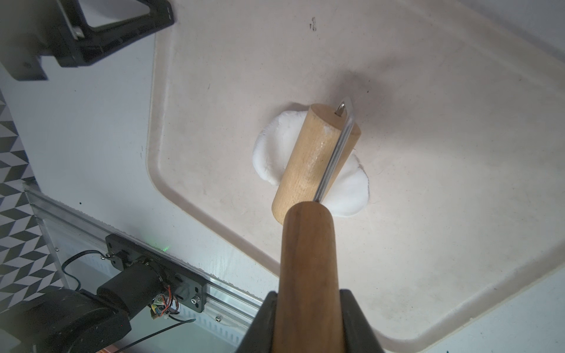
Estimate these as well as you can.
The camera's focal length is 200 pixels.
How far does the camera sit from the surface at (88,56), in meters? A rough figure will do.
0.15 meters

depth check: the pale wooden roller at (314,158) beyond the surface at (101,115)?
no

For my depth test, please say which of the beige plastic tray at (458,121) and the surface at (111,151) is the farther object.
the surface at (111,151)

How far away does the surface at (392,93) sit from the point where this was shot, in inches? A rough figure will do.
6 inches

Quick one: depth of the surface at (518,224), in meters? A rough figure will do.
0.16 meters

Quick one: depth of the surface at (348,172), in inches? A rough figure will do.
7 inches

